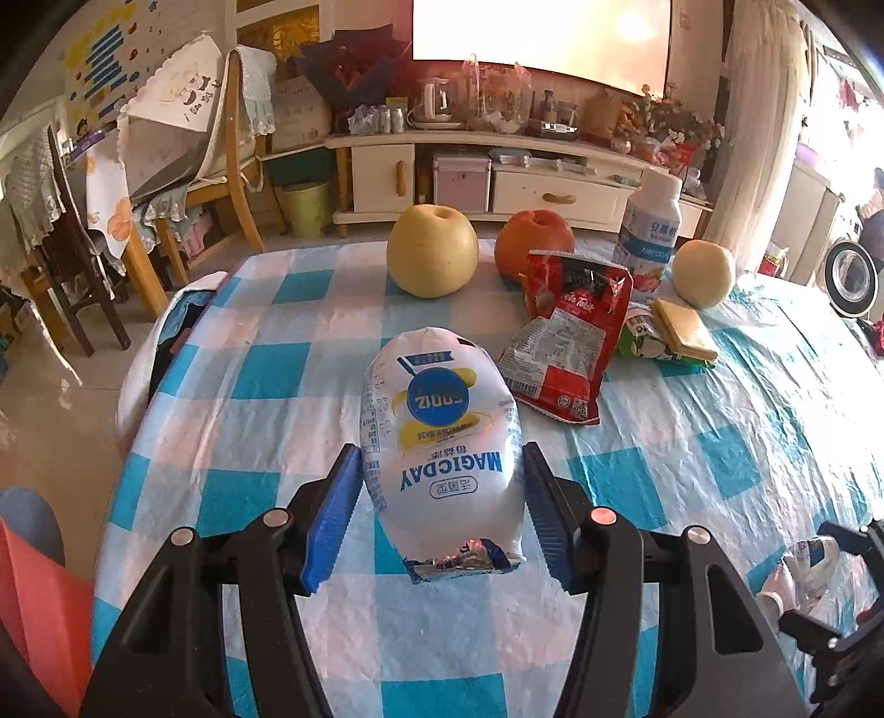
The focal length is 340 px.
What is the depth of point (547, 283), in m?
0.200
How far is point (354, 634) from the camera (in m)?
0.118
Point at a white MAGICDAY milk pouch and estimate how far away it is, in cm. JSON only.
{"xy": [440, 437], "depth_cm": 11.2}
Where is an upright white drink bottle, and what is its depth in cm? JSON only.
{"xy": [652, 227], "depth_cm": 24.4}
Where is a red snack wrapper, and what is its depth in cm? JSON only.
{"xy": [569, 343], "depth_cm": 20.9}
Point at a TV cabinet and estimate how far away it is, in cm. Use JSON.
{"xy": [498, 177], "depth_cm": 115.4}
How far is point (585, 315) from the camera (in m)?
0.208
